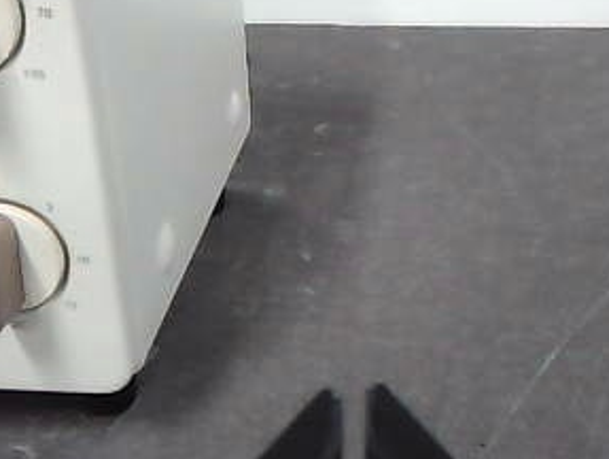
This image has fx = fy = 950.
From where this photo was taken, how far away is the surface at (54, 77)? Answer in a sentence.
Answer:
Measured from the camera, the surface at (54, 77) is 0.257 metres away.
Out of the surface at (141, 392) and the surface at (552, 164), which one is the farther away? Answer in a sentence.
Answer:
Between the surface at (141, 392) and the surface at (552, 164), the more distant from the lens is the surface at (552, 164).
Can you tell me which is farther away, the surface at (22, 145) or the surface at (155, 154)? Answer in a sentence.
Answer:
Between the surface at (155, 154) and the surface at (22, 145), the one that lies farther from the camera is the surface at (155, 154).
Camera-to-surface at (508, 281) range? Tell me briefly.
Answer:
The depth of the surface at (508, 281) is 0.409 metres.
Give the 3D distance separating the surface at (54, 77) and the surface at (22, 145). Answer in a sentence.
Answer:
Measured point to point, the surface at (54, 77) and the surface at (22, 145) are 0.024 metres apart.
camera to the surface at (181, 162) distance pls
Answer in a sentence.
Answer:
From where the picture was taken, the surface at (181, 162) is about 0.351 metres away.
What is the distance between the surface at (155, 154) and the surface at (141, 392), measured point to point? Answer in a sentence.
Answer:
Going straight from the surface at (155, 154) to the surface at (141, 392) covers 0.091 metres.
